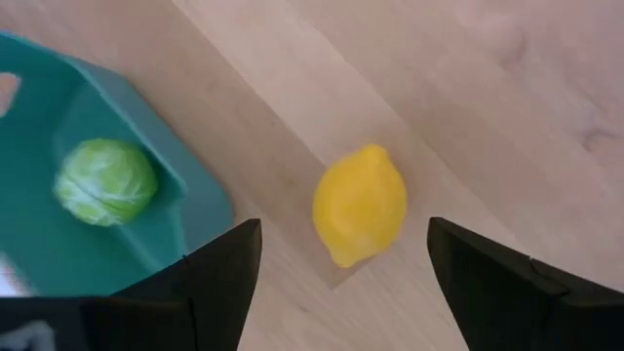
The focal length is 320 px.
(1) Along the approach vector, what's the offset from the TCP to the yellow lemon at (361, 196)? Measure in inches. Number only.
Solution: 1.1
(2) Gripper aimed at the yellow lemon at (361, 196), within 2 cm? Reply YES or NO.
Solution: YES.
